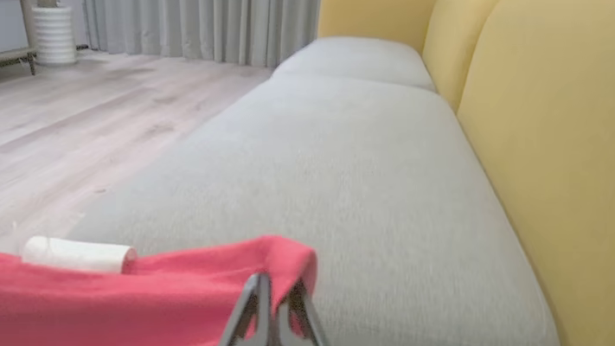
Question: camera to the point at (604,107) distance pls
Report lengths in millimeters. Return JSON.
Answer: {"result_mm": 502}

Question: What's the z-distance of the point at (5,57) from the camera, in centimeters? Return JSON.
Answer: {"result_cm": 246.2}

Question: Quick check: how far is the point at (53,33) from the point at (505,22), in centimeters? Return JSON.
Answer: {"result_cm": 289.9}

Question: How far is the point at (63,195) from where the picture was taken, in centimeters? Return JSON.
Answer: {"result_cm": 124.0}

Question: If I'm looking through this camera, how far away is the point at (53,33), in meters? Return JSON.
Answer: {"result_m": 2.901}

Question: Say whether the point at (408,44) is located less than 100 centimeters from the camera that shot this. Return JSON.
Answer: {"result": false}

